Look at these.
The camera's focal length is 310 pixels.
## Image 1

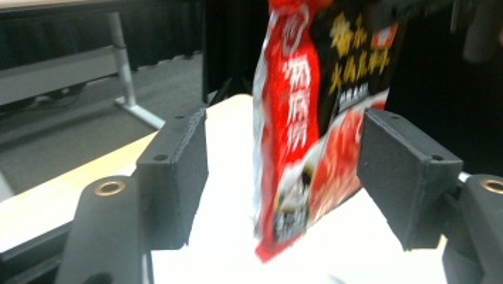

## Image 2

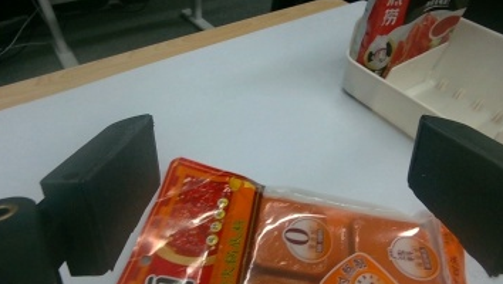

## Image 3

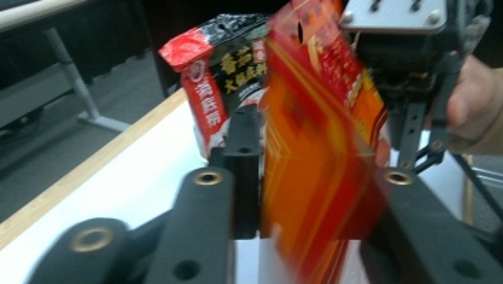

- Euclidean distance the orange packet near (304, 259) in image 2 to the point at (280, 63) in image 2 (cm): 29.6
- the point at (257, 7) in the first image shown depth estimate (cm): 143.3
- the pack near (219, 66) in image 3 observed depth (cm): 38.1
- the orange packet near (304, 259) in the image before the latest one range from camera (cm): 21.9
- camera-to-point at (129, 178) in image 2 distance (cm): 8.1
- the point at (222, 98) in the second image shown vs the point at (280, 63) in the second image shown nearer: point at (222, 98) in the second image shown
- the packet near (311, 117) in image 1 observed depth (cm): 19.1
